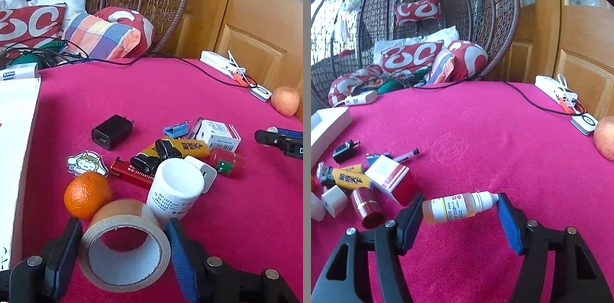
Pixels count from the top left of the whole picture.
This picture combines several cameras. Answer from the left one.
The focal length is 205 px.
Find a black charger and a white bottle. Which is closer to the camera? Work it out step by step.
Black charger: pixel (113, 130), depth ~ 23.2 cm
White bottle: pixel (173, 189), depth ~ 13.3 cm
Compare the depths: 13.3 < 23.2
Answer: white bottle
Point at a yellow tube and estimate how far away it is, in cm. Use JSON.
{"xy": [192, 149], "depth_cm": 22.2}
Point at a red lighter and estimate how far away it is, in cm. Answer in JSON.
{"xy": [132, 174], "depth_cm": 20.2}
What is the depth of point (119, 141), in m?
0.243
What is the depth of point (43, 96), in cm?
30.7
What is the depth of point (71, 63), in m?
0.423
